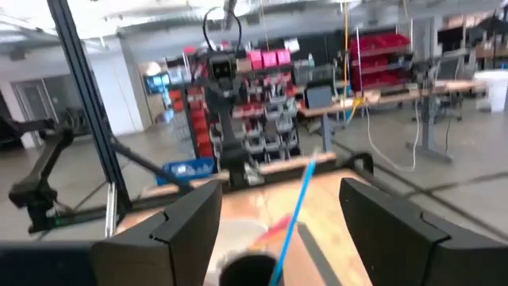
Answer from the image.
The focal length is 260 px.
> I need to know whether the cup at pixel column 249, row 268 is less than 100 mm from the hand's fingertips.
no
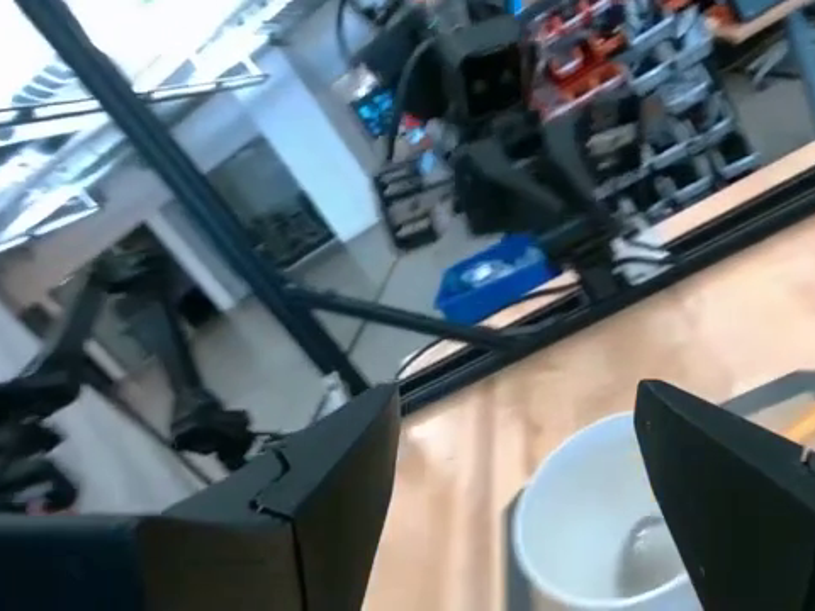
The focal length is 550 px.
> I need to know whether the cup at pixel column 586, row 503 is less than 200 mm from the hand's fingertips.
no
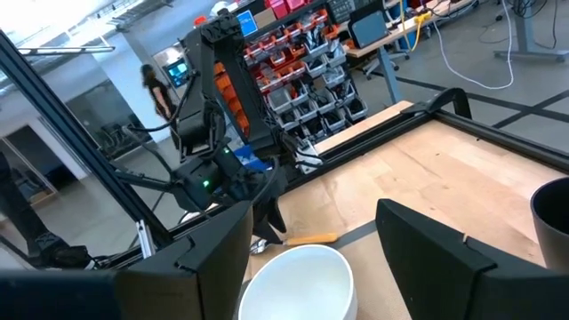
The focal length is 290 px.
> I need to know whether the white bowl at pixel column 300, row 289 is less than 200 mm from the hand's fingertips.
no
